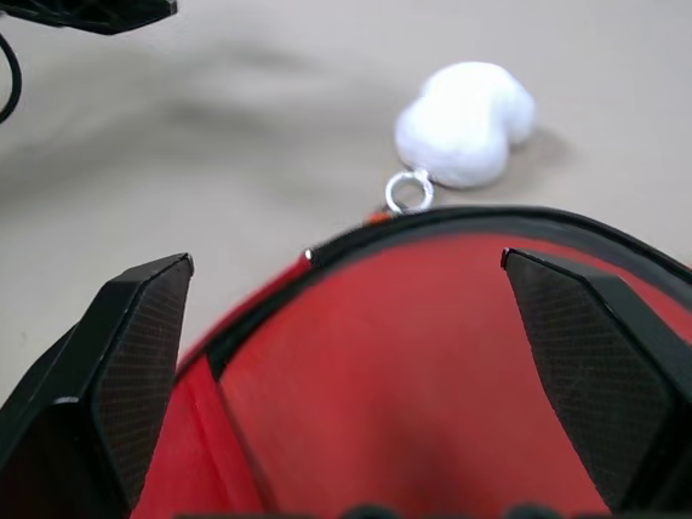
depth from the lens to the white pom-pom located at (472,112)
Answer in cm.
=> 24 centimetres.
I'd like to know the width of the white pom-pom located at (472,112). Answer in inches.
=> 2 inches.
